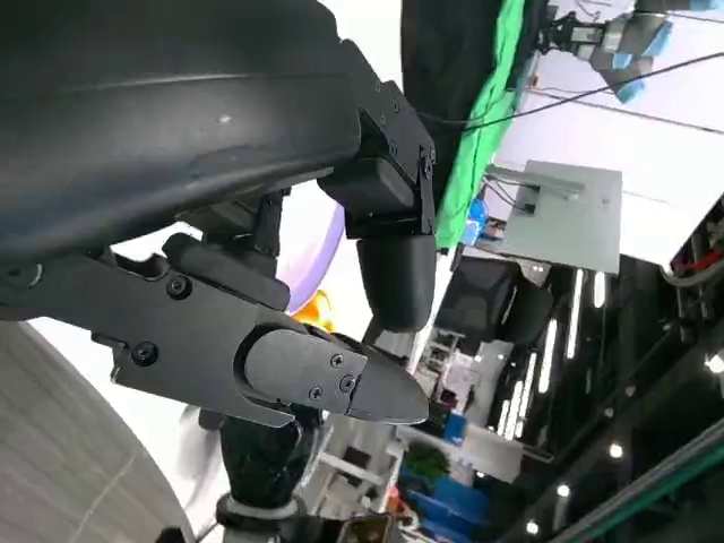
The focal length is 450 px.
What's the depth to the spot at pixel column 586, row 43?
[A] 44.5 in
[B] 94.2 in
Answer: A
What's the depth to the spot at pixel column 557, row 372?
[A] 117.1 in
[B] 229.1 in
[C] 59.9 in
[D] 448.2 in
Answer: B
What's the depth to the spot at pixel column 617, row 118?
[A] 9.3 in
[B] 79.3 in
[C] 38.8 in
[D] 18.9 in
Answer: B
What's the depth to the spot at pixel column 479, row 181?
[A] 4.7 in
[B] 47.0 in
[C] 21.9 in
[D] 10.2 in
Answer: B
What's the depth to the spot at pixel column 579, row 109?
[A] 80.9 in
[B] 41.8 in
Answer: A
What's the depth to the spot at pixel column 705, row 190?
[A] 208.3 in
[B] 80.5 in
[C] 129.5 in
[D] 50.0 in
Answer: B
